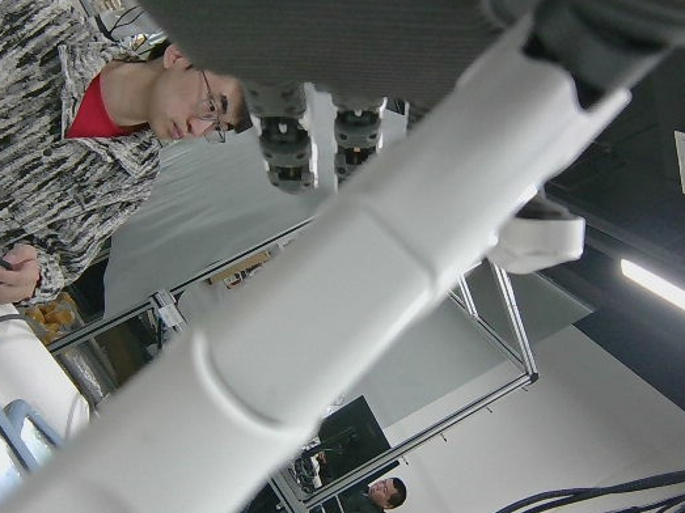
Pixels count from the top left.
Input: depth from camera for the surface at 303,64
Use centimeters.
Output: 10.5 cm.
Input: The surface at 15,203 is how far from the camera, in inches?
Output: 45.1 in.
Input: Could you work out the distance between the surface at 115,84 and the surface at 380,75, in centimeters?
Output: 125.6 cm.
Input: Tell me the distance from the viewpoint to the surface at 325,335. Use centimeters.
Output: 7.9 cm.
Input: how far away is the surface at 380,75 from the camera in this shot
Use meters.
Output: 0.105 m.
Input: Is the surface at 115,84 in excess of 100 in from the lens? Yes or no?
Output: No.
